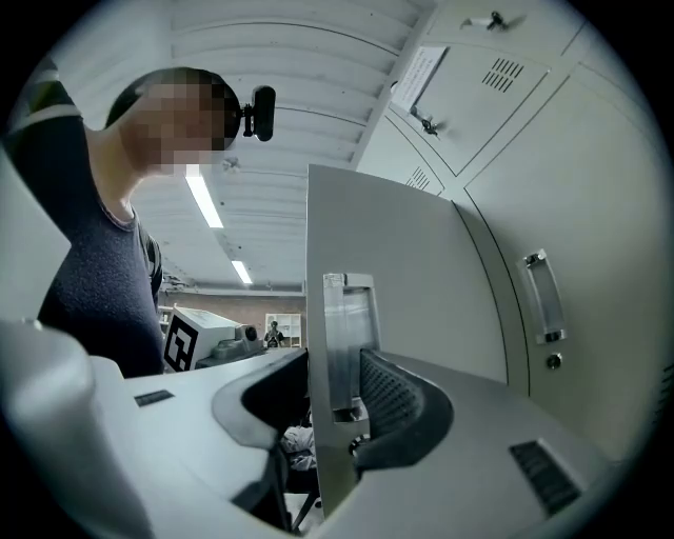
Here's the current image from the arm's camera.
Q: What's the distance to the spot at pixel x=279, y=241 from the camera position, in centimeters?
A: 279.1
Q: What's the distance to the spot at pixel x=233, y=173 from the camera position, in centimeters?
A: 139.4
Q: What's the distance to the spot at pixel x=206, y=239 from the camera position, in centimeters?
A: 243.5
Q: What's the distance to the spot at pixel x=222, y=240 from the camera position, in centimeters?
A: 251.8
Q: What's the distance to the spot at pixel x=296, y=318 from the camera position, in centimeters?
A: 444.1
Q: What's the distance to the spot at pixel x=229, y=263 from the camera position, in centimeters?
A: 327.6
